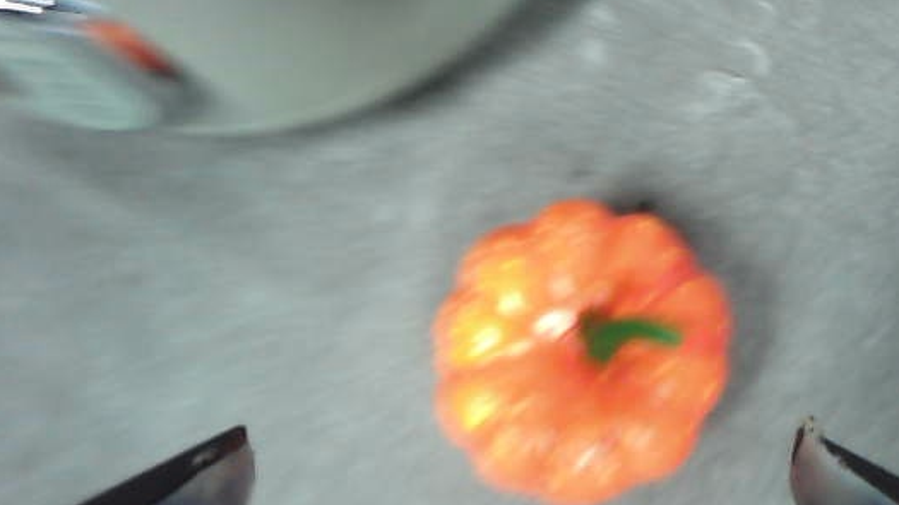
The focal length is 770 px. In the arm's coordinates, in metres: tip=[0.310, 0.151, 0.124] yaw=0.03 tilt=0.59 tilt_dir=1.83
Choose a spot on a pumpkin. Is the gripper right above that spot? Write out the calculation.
Pumpkin: at (581, 350)
Going straight down, the gripper lands at: (557, 450)
Error right in the picture: about 0.006 m
Error up in the picture: about 0.025 m
Picture right, in the arm's axes = (cos(yaw), sin(yaw)) = (cos(0.03), sin(0.03)) = (1.000, 0.030)
Picture up, in the arm's axes = (-sin(yaw), cos(yaw)) = (-0.030, 1.000)
Move = error right * picture right + error up * picture up = 0.006 * (1.000, 0.030) + 0.025 * (-0.030, 1.000) = (0.005, 0.025) m
New position = tip + move = (0.310, 0.151) + (0.005, 0.025) = (0.315, 0.176) m
Distance to move = sqrt(0.005^2 + 0.025^2) = 0.025 m
Lined up (within 0.02 m)? 0.025 >= 0.02, so no
